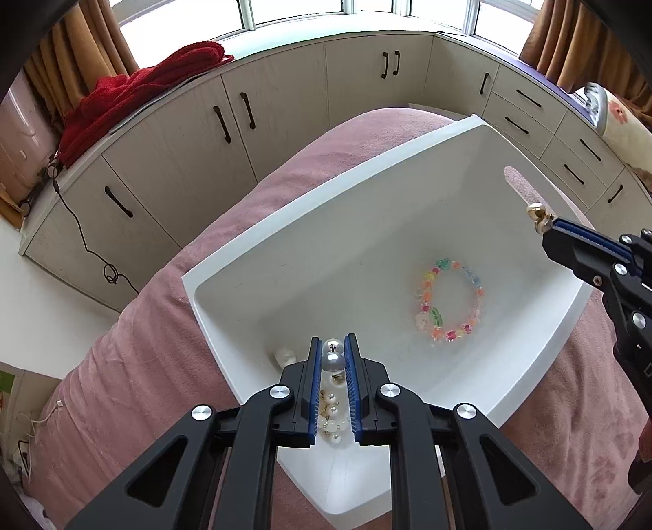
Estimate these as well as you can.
In this image, the depth of the white bin at (228, 322) is roughly 7 inches.
From the lens, the single white bead at (284, 356) is about 8 inches away.
Between the point at (124, 217) and the point at (430, 346), the nearer to the camera turns out to be the point at (430, 346).
The camera is separated from the point at (277, 147) by 30 inches.
